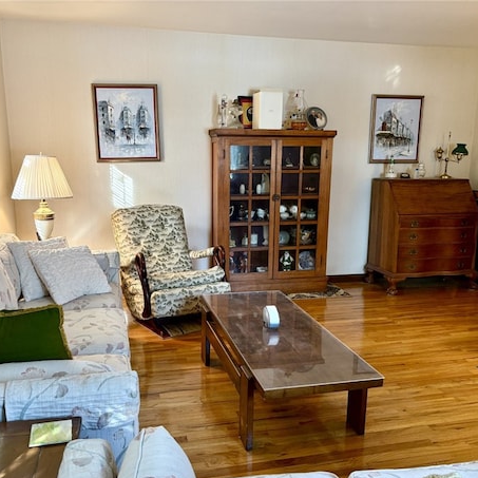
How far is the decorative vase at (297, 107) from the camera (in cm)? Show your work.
Edges: (296, 89), (296, 129)
True size: about 38.8 cm
Apparent size = 129 - 89 = 40 px
Focal length: about 470 px
Distance = focal length * true size / apparent size = 470 * 38.8 / 40 = 455.9 cm
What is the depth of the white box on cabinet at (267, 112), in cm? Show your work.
Edges: (267, 90), (267, 129)
True size: about 35.4 cm
Apparent size = 129 - 90 = 39 px
Distance = focal length * true size / apparent size = 470 * 35.4 / 39 = 426.6 cm
